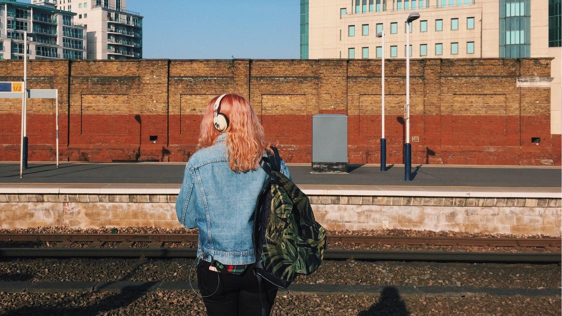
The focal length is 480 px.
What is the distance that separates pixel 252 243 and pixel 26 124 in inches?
976

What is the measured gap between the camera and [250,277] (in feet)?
7.97

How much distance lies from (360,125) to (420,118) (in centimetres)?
301

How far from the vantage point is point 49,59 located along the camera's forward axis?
24016 millimetres

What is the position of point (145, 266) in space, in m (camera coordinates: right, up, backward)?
(-2.05, -1.64, -7.27)

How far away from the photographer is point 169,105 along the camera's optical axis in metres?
24.3

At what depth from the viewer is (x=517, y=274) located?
714 cm

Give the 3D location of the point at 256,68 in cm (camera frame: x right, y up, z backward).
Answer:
(-122, 449, -2417)

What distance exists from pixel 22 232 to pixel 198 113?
14775 mm

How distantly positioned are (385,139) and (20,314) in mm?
18456

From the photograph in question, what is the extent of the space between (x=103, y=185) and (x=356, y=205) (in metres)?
5.99

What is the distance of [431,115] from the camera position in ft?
77.9

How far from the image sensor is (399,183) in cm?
1341

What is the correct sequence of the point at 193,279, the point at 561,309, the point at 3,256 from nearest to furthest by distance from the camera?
1. the point at 561,309
2. the point at 193,279
3. the point at 3,256

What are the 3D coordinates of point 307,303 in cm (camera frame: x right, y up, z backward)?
(29, -160, -527)

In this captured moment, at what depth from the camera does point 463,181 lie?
14.0m

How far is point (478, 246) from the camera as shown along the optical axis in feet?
29.4

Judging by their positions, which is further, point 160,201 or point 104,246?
point 160,201

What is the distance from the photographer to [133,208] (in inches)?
413

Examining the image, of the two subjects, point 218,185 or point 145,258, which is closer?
point 218,185

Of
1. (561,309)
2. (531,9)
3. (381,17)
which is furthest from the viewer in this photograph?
(381,17)

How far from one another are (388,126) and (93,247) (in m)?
17.8

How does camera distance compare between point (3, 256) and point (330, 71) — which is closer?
point (3, 256)
